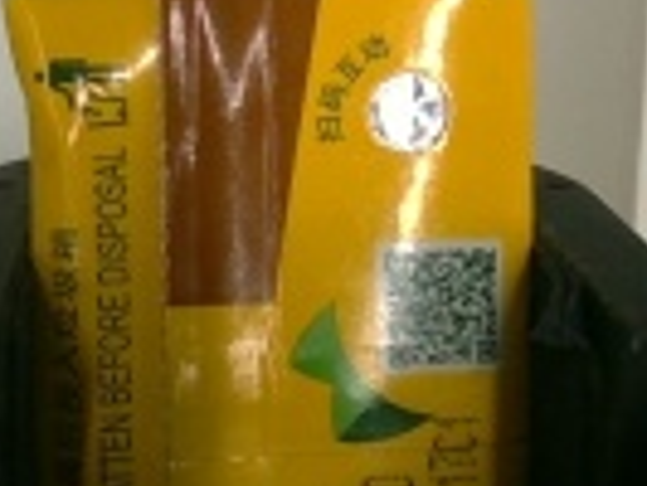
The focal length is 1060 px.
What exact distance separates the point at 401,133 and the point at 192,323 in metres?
0.022

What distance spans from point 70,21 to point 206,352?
28mm

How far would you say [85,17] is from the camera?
80mm

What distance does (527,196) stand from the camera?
8.7cm

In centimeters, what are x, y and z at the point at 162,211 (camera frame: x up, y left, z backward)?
(0.3, 1.3, -8.2)

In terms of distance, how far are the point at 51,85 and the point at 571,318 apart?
0.144ft

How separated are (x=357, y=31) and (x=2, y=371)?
3.7cm

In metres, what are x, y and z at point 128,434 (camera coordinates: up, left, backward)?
(-0.015, 0.016, -0.083)

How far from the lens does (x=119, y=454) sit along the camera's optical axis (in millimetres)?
84

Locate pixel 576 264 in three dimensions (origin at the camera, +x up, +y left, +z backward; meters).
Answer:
(-0.002, -0.019, -0.084)

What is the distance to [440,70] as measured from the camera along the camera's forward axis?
0.277 ft

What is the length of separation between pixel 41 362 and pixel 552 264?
0.136 feet

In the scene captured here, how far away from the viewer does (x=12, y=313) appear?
0.076 metres

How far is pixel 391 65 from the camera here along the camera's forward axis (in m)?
0.084

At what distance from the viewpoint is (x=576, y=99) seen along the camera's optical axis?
0.229 metres

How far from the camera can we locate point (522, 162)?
0.087 meters

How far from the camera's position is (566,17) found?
0.774 feet
